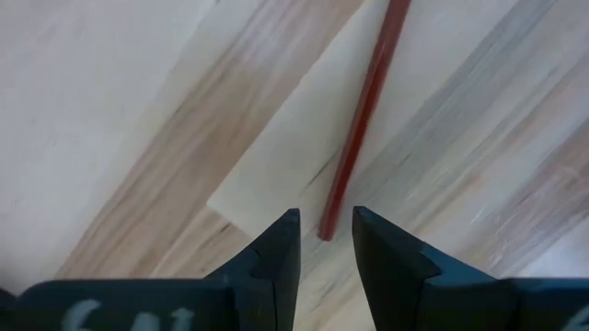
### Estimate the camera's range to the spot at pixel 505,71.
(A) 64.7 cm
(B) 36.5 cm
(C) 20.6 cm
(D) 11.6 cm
(D) 11.6 cm

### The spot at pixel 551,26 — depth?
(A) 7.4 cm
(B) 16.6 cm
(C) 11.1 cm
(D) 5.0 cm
(C) 11.1 cm

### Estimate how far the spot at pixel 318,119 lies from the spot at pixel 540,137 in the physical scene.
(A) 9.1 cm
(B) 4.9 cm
(A) 9.1 cm

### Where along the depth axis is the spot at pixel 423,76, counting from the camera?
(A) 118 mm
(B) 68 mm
(A) 118 mm

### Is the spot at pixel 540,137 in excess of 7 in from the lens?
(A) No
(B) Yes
(A) No

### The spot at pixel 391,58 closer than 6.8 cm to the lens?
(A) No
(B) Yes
(A) No

